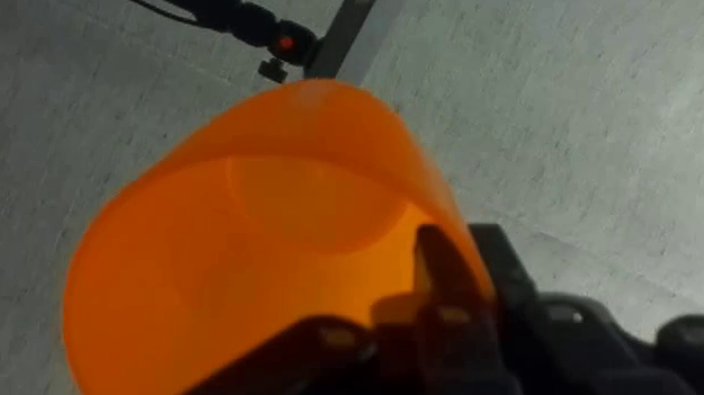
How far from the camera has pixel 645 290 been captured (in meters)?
1.24

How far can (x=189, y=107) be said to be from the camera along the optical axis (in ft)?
3.85

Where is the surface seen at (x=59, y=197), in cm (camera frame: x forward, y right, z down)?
(120.0, -43.4, 0.0)

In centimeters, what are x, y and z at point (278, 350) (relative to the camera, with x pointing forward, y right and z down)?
(11.8, -1.1, 2.2)

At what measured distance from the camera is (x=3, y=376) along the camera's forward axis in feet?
4.17

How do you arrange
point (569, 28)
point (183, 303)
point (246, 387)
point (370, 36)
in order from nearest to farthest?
point (246, 387)
point (183, 303)
point (370, 36)
point (569, 28)

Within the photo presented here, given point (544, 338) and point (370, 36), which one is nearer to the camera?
point (544, 338)

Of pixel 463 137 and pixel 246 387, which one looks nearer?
pixel 246 387

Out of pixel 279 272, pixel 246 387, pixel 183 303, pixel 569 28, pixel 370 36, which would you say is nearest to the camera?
pixel 246 387

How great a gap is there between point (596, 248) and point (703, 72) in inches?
11.16

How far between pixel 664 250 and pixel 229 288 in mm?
1126

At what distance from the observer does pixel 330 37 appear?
0.66 metres

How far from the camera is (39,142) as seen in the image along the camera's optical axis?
3.869 ft

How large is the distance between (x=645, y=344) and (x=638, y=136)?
1.11m

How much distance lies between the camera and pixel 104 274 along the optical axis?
6.79 inches

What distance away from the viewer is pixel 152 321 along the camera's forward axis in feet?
0.61

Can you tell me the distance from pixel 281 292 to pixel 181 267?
27 millimetres

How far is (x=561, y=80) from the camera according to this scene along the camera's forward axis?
1.16m

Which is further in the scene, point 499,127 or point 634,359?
point 499,127

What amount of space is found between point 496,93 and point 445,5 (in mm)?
143

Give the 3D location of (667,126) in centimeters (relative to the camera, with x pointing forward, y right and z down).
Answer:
(117.6, 43.7, -10.0)

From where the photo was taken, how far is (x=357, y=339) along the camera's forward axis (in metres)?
0.12

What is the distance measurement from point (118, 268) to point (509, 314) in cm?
8.7
